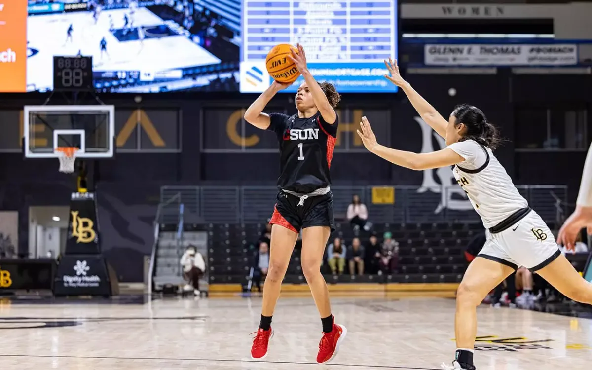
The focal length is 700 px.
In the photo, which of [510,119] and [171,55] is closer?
[171,55]

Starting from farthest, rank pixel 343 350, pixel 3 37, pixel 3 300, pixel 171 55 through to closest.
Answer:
pixel 171 55 → pixel 3 37 → pixel 3 300 → pixel 343 350

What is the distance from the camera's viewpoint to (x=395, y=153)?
425cm

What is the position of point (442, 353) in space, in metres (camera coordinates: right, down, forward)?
(1.25, 1.44, 5.93)

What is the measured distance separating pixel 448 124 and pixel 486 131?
0.88ft

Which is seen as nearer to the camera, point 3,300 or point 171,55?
point 3,300

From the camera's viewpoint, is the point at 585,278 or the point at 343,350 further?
the point at 585,278

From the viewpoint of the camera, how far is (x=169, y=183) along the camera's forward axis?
944 inches

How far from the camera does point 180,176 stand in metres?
24.4

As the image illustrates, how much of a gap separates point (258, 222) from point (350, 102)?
5577 mm

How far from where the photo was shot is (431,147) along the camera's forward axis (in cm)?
2483

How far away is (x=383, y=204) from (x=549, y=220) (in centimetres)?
524

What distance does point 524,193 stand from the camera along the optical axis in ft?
73.2

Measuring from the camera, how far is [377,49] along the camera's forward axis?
18875 millimetres

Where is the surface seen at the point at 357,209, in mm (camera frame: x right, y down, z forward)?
(1805, 712, 20328)

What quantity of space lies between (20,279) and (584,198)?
1537 centimetres

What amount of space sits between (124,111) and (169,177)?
9.18 feet

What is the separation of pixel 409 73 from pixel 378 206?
551 cm

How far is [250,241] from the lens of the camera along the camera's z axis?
20.8m

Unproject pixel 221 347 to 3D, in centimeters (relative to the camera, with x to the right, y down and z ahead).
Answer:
(-69, 150, 644)

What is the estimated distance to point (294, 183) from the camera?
527cm

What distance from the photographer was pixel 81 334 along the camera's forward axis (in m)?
7.48

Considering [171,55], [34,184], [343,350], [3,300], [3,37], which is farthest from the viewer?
[34,184]
